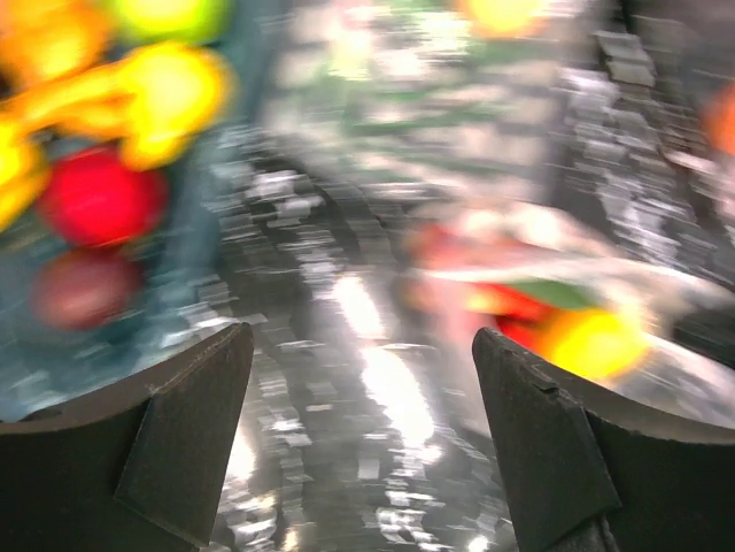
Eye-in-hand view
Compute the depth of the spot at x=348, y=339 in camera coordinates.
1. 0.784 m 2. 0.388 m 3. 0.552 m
2
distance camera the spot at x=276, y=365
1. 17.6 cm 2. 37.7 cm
2
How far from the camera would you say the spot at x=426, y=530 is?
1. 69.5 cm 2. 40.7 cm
2
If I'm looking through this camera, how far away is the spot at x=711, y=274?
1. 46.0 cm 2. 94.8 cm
1
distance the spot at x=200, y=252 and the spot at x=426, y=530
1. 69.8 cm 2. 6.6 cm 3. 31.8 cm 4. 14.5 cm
3
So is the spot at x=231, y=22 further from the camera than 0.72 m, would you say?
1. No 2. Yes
1
